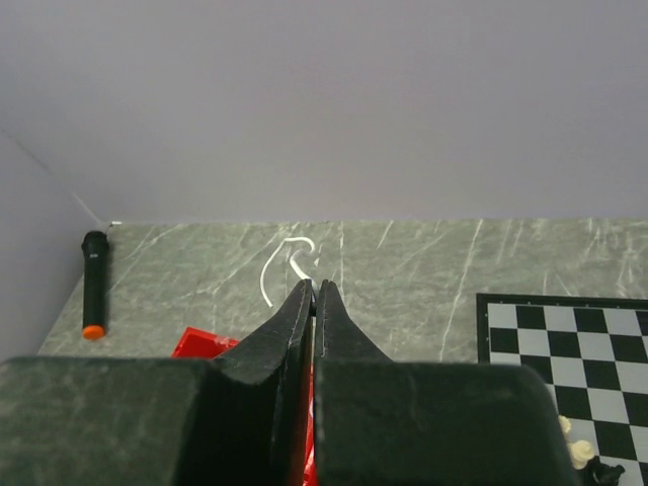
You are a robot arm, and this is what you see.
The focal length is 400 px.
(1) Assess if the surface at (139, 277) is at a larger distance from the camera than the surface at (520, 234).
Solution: yes
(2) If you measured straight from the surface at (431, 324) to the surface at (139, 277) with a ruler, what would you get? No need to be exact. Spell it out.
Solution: fifty-six centimetres
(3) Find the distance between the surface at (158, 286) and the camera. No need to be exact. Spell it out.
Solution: seventy-six centimetres
